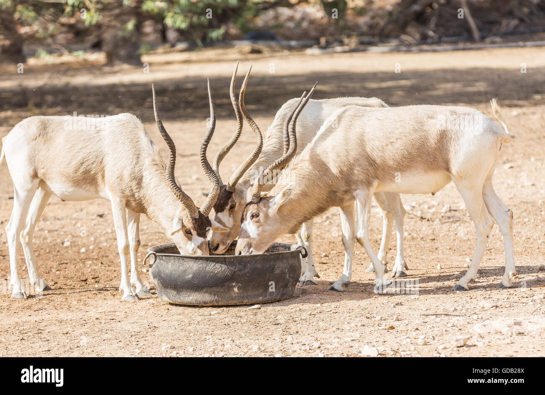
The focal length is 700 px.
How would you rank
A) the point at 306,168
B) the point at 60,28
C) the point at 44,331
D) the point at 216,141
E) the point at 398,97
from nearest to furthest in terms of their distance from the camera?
the point at 44,331 → the point at 306,168 → the point at 216,141 → the point at 398,97 → the point at 60,28

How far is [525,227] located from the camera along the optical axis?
983 cm

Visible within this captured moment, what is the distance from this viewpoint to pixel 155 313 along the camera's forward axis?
6934 millimetres

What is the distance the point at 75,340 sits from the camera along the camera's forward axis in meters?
6.17

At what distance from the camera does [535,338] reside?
538cm

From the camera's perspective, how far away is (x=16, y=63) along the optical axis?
32500 millimetres

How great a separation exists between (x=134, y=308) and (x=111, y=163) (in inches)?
68.7

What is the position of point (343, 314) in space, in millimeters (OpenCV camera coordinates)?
(664, 1086, 6535)

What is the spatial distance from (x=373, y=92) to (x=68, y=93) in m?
9.88

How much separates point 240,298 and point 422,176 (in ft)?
7.60

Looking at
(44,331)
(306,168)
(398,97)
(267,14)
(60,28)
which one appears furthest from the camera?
(267,14)

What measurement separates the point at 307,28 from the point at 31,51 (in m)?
14.5

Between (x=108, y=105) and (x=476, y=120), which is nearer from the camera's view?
(x=476, y=120)

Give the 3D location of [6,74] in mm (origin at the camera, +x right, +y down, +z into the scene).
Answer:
(-10863, -4999, 28734)

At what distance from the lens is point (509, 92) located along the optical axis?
63.7ft

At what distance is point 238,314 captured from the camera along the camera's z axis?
675cm

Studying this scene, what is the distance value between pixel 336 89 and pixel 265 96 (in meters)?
2.14

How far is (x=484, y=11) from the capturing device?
34.1 metres

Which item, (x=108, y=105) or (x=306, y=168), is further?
(x=108, y=105)

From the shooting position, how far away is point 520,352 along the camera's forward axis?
5082 mm

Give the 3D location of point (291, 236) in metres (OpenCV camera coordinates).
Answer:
(0.30, 0.60, 10.90)

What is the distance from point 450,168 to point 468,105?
1100 centimetres
